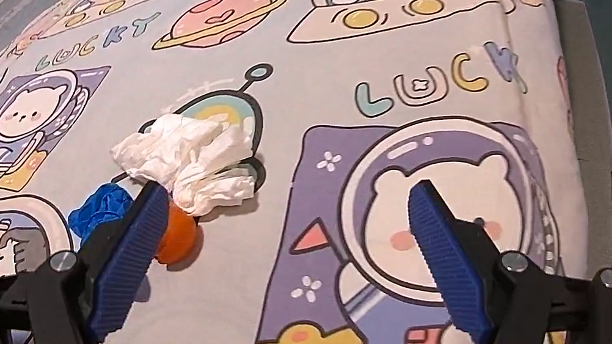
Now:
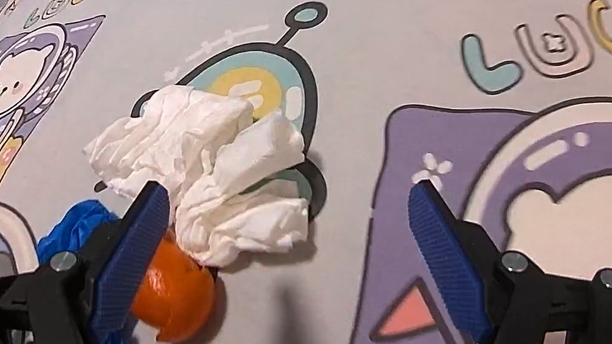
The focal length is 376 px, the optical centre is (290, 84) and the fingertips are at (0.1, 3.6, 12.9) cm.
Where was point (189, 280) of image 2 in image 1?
[180, 223]
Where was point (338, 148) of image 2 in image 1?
[273, 150]
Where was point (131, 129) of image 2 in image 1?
[143, 139]
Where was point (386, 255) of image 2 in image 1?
[300, 206]
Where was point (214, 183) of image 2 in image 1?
[198, 165]
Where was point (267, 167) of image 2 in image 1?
[231, 155]
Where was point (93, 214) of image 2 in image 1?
[116, 190]
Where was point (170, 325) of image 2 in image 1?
[165, 251]
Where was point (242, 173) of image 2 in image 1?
[216, 156]
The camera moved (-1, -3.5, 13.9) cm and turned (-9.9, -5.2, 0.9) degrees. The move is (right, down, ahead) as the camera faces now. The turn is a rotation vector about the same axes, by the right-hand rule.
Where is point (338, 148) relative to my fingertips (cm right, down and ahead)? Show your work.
Match in image 1: (273, 150)
Lens distortion: small
Without the rotation = (273, 150) rotated by (9.9, 5.2, -0.9) degrees = (308, 84)
Shift in y = 84 - 148 = -64 px
Pixels from centre = 84 - 84 = 0 px
Depth = (focal length * move down - pixels from centre * move ahead) / shift = (376 * (-3.5) - 0 * 13.9) / (-64) = (-1316 - 0) / (-64) = -1316 / (-64) = 20.6 cm
Right of the camera = (x - centre x) * depth / focal length = (338 - 290) * 20.6 / 376 = 2.6 cm
Down from the camera = (y - centre y) * depth / focal length = (148 - 84) * 20.6 / 376 = 3.5 cm
From the fingertips = (right, down, depth) - fingertips = (2.6, 3.5, 20.6) - (0.1, 3.6, 12.9) = (2.5, -0.1, 7.7) cm
Would closing now pinch that exact spot? no
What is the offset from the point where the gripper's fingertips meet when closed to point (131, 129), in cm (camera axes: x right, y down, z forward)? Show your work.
Match in image 1: (143, 139)
Lens distortion: small
Without the rotation = (143, 139) rotated by (9.9, 5.2, -0.9) degrees = (183, 75)
Shift in y = 75 - 129 = -54 px
Pixels from centre = 75 - 84 = -9 px
Depth = (focal length * move down - pixels from centre * move ahead) / shift = (376 * (-3.5) - (-9) * 13.9) / (-54) = (-1316 - (-125.1)) / (-54) = -1190.9 / (-54) = 22.1 cm
Right of the camera ≈ -10.1 cm
Down from the camera ≈ 2.9 cm
From the fingertips = (right, down, depth) - fingertips = (-10.1, 2.9, 22.1) - (0.1, 3.6, 12.9) = (-10.2, -0.7, 9.2) cm
Would closing now pinch that exact spot? no
